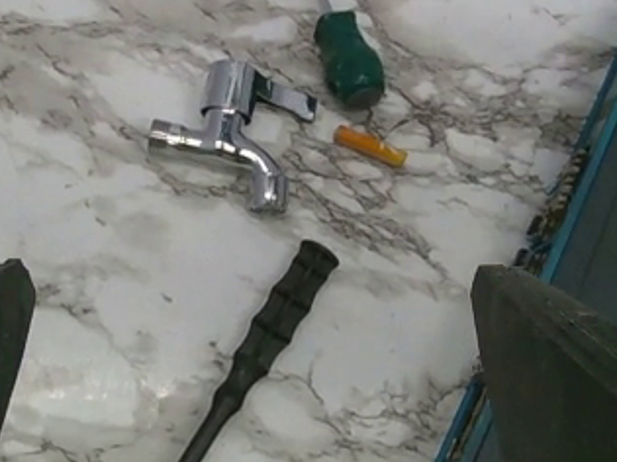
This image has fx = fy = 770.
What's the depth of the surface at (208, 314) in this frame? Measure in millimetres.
400

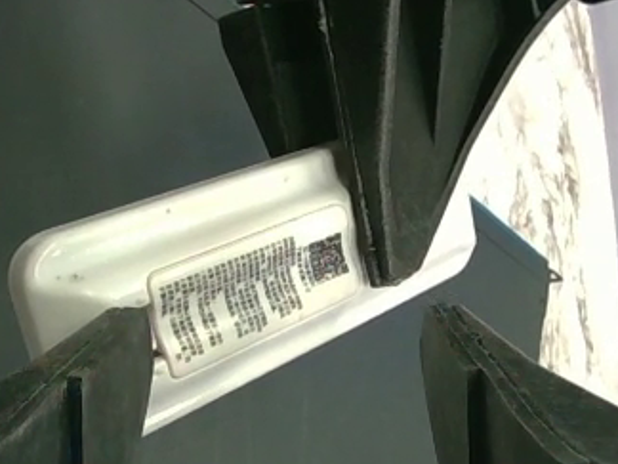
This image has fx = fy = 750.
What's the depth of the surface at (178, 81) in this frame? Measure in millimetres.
370

